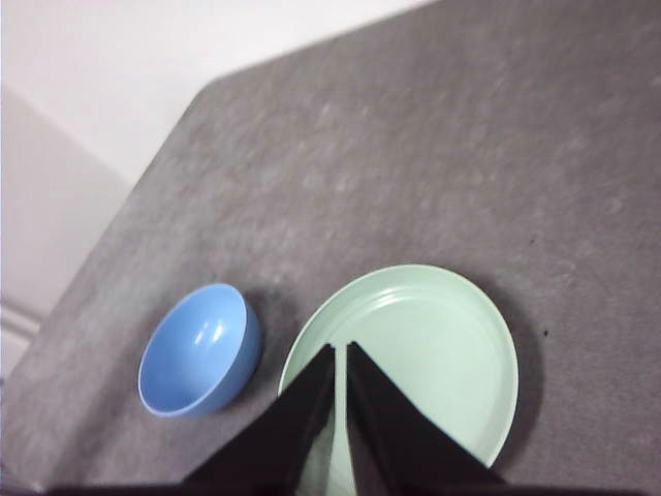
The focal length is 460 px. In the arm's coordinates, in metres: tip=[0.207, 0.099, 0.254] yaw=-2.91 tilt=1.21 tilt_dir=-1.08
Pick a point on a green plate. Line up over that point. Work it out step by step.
Green plate: pixel (433, 341)
Spot straight below the gripper: below the picture
Offset right in the picture ~ -0.057 m
Offset up in the picture ~ 0.143 m
Picture right, in the arm's axes = (cos(yaw), sin(yaw)) = (cos(-2.91), sin(-2.91)) = (-0.973, -0.230)
Picture up, in the arm's axes = (-sin(yaw), cos(yaw)) = (0.230, -0.973)
Move = offset right * picture right + offset up * picture up = -0.057 * (-0.973, -0.230) + 0.143 * (0.230, -0.973) = (0.088, -0.126) m
New position = tip + move = (0.207, 0.099) + (0.088, -0.126) = (0.295, -0.027) m
Length of the move = sqrt(0.088**2 + (-0.126)**2) = 0.154 m
Already lined up (within 0.02 m)? 0.154 >= 0.02, so no
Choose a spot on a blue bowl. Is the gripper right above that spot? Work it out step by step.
Blue bowl: pixel (197, 349)
Spot straight below the gripper: below the picture
Offset right in the picture ~ -0.313 m
Offset up in the picture ~ 0.203 m
Picture right, in the arm's axes = (cos(yaw), sin(yaw)) = (cos(-2.91), sin(-2.91)) = (-0.973, -0.230)
Picture up, in the arm's axes = (-sin(yaw), cos(yaw)) = (0.230, -0.973)
Move = offset right * picture right + offset up * picture up = -0.313 * (-0.973, -0.230) + 0.203 * (0.230, -0.973) = (0.351, -0.126) m
New position = tip + move = (0.207, 0.099) + (0.351, -0.126) = (0.558, -0.027) m
Length of the move = sqrt(0.351**2 + (-0.126)**2) = 0.373 m
Lined up (within 0.02 m)? 0.373 >= 0.02, so no
